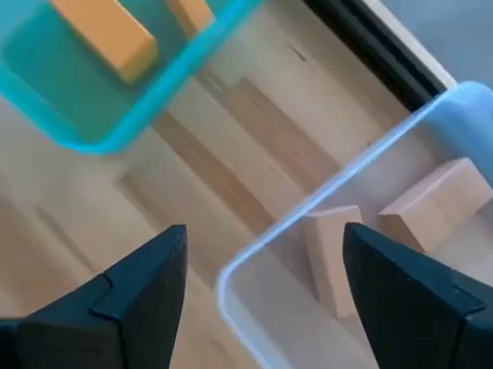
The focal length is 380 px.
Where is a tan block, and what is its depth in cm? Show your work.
Position in the image: (324, 221)
Endpoints: (332, 208), (332, 312)
Size in pixels = 312 - 208 = 104 px
Physical size ~ 6.2 cm
Depth = focal length * physical size / size in pixels = 380 * 6.2 / 104 = 22.7 cm
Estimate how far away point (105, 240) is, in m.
0.243
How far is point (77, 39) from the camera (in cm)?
25.4
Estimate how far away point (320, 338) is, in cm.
25.3
